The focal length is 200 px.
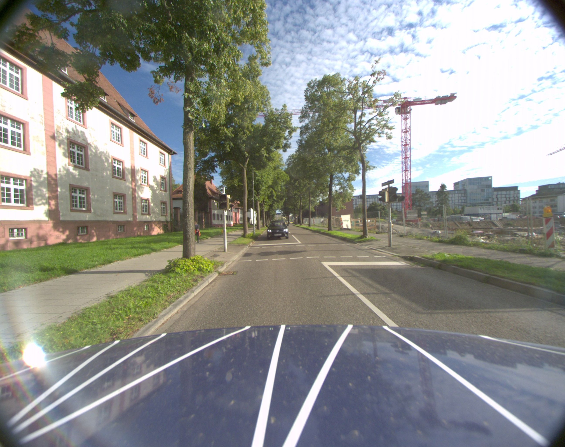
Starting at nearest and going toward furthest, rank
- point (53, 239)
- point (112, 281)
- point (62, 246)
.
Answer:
point (112, 281)
point (62, 246)
point (53, 239)

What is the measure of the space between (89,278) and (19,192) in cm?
1468

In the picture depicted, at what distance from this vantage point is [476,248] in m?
8.94

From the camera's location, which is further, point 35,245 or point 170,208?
point 170,208

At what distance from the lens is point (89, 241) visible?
1567 centimetres

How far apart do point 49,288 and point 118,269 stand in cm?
194

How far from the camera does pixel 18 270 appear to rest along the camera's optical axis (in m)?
5.88

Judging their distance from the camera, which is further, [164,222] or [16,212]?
[164,222]

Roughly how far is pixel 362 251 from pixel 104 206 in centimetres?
2101

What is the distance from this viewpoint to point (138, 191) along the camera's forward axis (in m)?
21.5

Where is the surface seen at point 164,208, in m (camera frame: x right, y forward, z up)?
(-15.83, 26.24, 2.25)

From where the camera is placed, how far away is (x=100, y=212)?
16.8 meters

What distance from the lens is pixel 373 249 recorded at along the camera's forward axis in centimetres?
1084

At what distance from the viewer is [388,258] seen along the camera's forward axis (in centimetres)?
866

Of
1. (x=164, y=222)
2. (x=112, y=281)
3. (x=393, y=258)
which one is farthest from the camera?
(x=164, y=222)

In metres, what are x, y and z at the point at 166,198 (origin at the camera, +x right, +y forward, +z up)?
(-15.90, 27.01, 3.77)

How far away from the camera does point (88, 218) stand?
617 inches

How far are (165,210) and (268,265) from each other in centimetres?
2491

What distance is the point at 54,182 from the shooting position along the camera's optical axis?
13281 mm

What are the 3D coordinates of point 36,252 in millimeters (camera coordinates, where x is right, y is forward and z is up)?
(-12478, 10021, -1344)

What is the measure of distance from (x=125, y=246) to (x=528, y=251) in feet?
60.9

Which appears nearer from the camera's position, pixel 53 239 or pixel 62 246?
pixel 62 246

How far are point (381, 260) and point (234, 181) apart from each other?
20.9 metres
